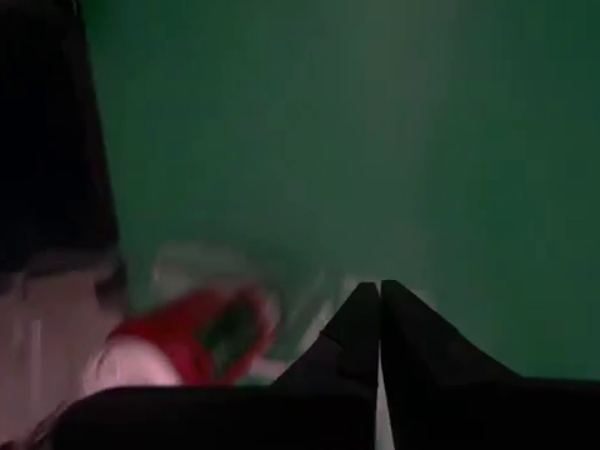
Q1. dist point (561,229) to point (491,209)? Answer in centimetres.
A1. Just about 4.3 cm.

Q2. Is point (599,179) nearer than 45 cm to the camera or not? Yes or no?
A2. Yes.

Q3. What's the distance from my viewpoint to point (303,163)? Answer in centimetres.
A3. I'd say 28.5 cm.

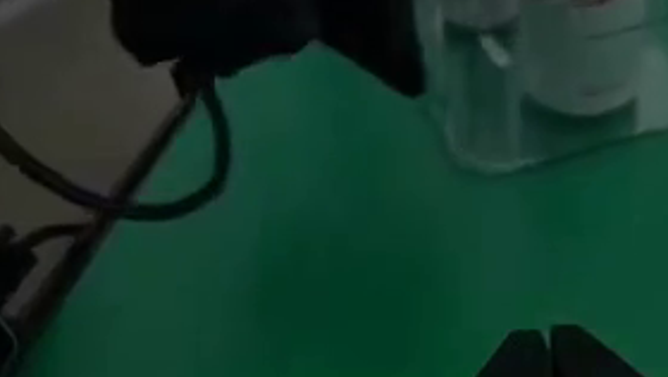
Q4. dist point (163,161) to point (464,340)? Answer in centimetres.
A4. Just about 20.9 cm.

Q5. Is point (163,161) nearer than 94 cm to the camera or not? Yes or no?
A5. Yes.

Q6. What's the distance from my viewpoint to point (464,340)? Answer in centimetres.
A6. I'd say 31.3 cm.

